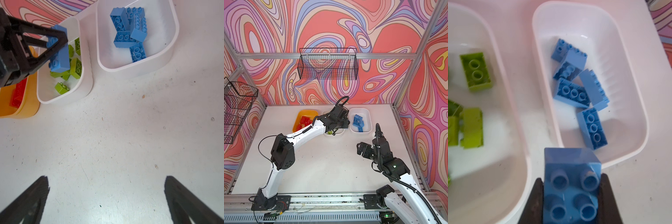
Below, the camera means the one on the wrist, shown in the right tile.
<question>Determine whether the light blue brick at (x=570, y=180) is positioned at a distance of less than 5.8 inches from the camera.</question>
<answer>yes</answer>
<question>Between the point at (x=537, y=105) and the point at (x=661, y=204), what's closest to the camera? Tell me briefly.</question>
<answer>The point at (x=537, y=105), by the look of it.</answer>
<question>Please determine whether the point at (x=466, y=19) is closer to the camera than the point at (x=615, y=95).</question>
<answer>yes</answer>
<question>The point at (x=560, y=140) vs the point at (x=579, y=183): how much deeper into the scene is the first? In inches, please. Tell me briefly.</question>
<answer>Depth difference is 4.2 inches.</answer>
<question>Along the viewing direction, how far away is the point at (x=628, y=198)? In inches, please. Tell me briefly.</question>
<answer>Roughly 11.4 inches.</answer>
